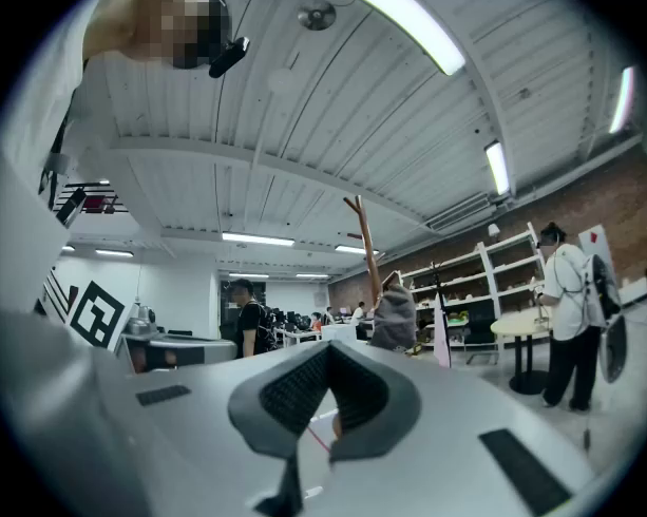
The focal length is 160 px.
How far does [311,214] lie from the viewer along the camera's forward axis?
8.864 feet

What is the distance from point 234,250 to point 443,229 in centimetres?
483.8

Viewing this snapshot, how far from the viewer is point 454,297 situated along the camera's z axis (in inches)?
103.66

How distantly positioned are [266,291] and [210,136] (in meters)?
3.923

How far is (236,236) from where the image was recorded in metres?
2.232

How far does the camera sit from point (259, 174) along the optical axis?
1.751m

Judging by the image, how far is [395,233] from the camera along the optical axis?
139.93 inches

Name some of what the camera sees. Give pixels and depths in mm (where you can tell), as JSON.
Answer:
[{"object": "pole", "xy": [370, 252], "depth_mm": 565}, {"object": "cap", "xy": [549, 233]}]

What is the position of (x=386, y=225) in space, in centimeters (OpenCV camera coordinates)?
(134.0, -70.9, 319.3)

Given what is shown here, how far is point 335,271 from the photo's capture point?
516.5 centimetres

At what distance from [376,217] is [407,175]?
107.2cm

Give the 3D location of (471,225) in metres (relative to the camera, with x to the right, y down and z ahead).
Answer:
(3.196, -0.728, 2.644)

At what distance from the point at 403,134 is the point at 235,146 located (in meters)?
1.769

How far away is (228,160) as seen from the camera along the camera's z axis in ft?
4.359

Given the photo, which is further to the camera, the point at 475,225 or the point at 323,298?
the point at 323,298

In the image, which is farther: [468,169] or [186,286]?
[186,286]

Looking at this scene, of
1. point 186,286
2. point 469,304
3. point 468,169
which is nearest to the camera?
point 468,169

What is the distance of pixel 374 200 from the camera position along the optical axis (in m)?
2.213
